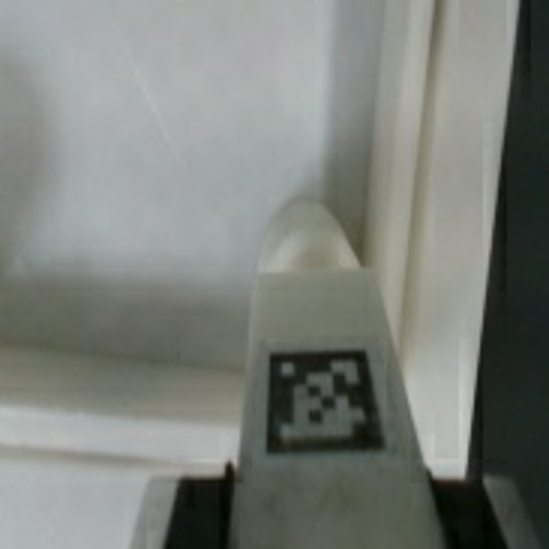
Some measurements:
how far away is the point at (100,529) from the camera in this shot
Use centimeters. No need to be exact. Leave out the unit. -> 14
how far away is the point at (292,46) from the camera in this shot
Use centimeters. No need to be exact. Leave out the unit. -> 15
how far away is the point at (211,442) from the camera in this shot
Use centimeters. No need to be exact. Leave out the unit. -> 14
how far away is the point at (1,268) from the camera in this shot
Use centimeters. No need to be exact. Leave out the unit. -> 15
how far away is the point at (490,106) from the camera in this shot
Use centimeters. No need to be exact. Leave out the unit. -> 13
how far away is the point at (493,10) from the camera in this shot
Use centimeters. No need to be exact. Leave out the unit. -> 12
